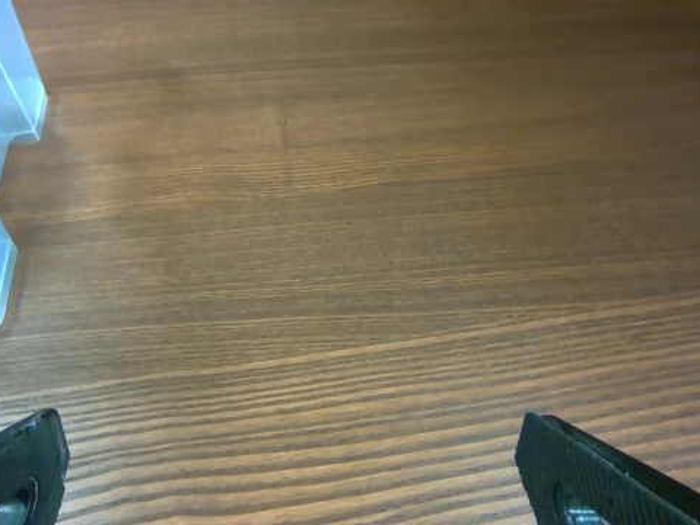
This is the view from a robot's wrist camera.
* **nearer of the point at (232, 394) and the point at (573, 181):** the point at (232, 394)
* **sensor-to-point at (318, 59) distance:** 17 inches
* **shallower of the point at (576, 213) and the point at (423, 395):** the point at (423, 395)
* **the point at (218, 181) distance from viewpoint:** 13 inches
